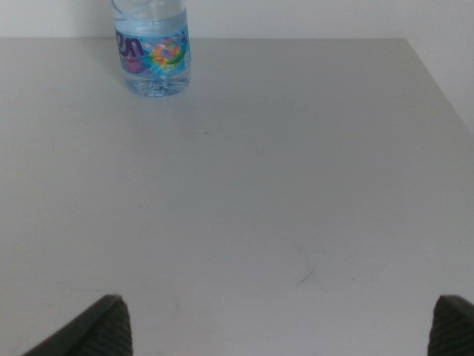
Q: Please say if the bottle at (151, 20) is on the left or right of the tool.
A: Left for the bottle at (151, 20).
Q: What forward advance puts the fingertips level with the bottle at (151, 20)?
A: 14.2 inches from the fingertips.
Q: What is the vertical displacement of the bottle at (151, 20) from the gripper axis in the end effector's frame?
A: 2.7 inches up.
